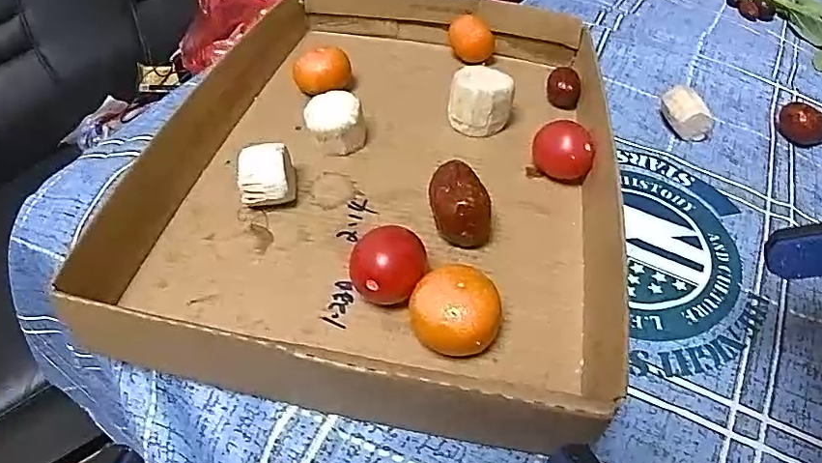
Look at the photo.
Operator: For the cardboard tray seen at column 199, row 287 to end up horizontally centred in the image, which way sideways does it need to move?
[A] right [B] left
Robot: [A]
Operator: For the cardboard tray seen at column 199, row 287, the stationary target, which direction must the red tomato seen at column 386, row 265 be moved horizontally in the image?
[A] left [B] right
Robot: [A]
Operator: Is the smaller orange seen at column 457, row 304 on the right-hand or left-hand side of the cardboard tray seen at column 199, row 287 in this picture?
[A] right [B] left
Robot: [A]
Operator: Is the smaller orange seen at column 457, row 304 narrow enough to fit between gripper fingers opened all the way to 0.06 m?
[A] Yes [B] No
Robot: [A]
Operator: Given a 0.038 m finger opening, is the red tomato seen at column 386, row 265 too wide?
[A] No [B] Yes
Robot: [A]
